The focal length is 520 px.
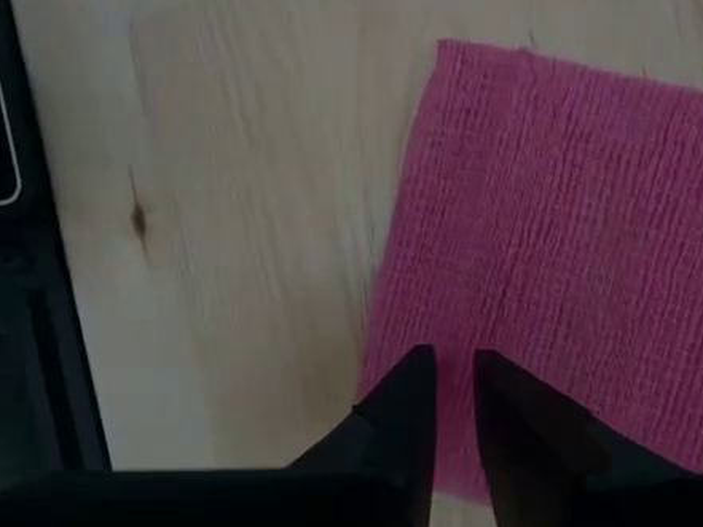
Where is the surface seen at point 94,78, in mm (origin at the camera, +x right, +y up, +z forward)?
(-65, 47, 142)

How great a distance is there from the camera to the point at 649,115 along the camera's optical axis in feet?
0.33

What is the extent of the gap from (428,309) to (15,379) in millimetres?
113

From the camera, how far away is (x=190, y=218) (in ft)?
0.44

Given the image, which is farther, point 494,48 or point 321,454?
point 494,48

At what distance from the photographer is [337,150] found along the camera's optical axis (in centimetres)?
12.3

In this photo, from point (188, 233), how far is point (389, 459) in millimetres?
93

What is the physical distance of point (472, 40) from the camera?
0.11 m

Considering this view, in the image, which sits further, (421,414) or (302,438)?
(302,438)

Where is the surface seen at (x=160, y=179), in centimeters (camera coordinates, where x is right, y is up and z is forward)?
(-4.8, 2.1, 13.8)

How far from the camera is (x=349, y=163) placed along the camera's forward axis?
0.12 metres

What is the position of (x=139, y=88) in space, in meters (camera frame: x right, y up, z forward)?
(-0.053, 0.044, 0.138)

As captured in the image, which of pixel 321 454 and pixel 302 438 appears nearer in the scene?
pixel 321 454

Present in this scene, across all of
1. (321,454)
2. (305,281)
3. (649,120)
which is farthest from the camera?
(305,281)

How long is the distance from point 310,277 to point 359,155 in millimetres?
31

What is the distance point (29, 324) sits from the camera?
0.15 m

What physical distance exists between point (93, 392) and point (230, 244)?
0.06m

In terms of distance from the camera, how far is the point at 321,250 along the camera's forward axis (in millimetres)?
125

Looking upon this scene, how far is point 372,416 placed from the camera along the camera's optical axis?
7.2 cm

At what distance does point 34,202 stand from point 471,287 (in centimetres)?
11.1

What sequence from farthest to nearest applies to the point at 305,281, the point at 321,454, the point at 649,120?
the point at 305,281 > the point at 649,120 > the point at 321,454

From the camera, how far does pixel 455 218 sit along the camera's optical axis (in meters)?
0.12

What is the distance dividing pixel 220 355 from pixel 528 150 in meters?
0.09
